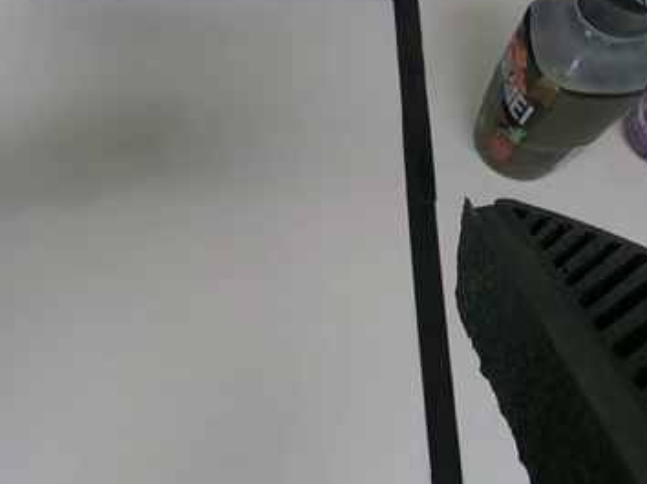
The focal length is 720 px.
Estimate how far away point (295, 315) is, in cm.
44.1
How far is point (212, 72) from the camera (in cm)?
51.5
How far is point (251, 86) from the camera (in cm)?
51.1
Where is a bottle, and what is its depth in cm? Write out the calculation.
Position in the image: (578, 63)
Endpoints: (516, 34), (636, 99)
Apparent size = √((636 − 516)² + (99 − 34)²) = 136 px
Physical size ≈ 7.2 cm
Distance from the camera = focal length × physical size ÷ apparent size = 720 × 7.2 ÷ 136 = 38.1 cm
